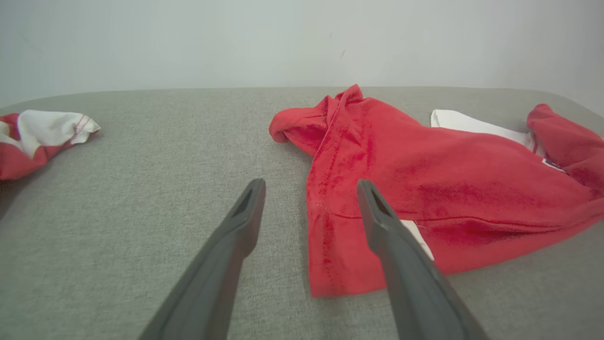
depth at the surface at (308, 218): 15 centimetres
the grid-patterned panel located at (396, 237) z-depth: not in frame
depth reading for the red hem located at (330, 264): 14 centimetres
